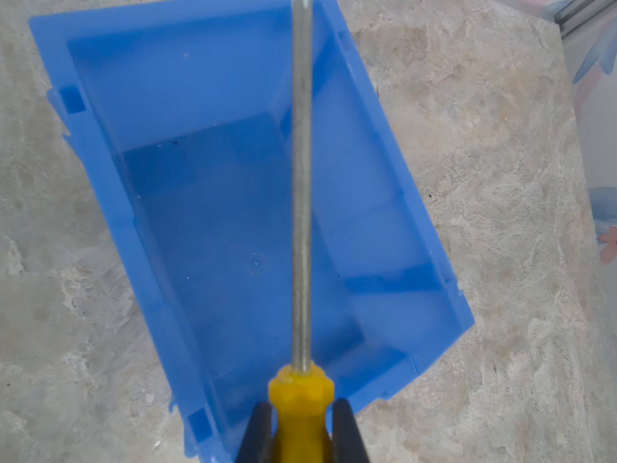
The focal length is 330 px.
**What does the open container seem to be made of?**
Blue plastic

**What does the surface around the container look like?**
It has a mottled, stone-like pattern in grey and beige.

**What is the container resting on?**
A mottled grey-beige, stone-look surface

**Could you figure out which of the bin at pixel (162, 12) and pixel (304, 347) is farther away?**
the bin at pixel (162, 12)

